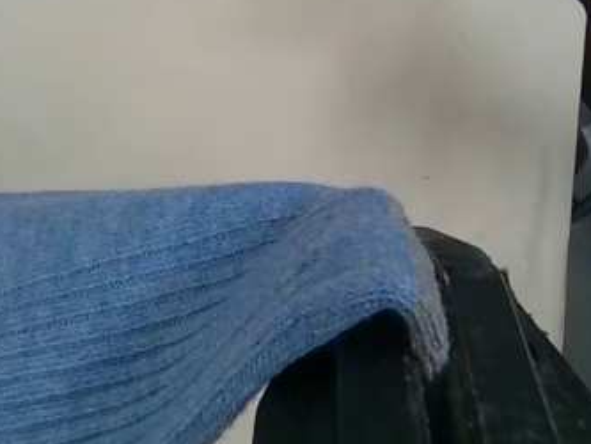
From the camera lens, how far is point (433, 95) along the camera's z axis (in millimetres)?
344

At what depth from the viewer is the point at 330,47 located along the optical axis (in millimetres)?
312

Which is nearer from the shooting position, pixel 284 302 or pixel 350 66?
pixel 284 302

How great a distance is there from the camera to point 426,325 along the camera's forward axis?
65mm

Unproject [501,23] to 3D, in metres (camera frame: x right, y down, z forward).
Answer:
(0.137, -0.131, 0.453)

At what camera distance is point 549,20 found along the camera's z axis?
0.522m

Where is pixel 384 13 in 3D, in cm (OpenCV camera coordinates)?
(4.7, -10.9, 36.1)

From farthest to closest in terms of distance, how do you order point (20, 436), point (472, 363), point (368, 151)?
point (368, 151)
point (20, 436)
point (472, 363)

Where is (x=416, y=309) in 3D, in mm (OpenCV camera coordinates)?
(11, 8, 65)

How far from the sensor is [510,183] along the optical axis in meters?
0.338

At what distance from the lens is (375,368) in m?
0.063

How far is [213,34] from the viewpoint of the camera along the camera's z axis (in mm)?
267

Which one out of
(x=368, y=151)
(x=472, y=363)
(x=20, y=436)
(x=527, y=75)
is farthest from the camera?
(x=527, y=75)

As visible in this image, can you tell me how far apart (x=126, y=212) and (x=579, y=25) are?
55.3 cm

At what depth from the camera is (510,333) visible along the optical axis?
0.066 m

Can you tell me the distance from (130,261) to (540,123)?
35.3 cm

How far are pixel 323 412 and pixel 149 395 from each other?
1.22 inches

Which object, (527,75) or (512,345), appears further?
(527,75)

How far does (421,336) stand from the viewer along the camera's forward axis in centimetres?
6.5

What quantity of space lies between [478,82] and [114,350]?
1.084 ft

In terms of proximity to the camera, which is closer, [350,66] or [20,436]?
[20,436]

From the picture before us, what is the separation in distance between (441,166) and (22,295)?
240 millimetres

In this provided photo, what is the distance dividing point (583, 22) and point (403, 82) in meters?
0.320
